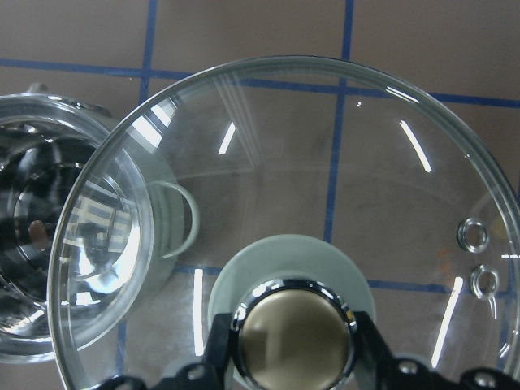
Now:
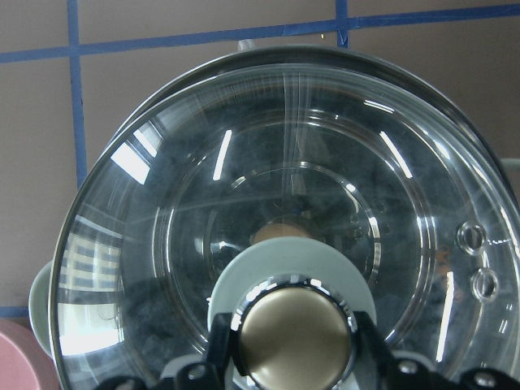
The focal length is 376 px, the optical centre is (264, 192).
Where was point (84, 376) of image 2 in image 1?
out of view
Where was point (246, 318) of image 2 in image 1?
moved
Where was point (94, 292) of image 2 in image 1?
out of view
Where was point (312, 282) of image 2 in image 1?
moved
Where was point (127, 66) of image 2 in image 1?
out of view
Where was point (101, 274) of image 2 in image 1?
out of view
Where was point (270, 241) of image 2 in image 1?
moved
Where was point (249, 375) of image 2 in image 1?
moved
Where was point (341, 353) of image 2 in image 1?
moved
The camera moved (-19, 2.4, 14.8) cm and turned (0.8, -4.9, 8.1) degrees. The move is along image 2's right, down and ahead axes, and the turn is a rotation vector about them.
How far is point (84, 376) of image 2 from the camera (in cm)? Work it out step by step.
In image 1: out of view, so can't triangulate
Depth: about 19.2 cm
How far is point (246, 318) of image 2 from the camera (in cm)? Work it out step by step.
In image 1: it moved, so can't triangulate
Depth: about 13.5 cm
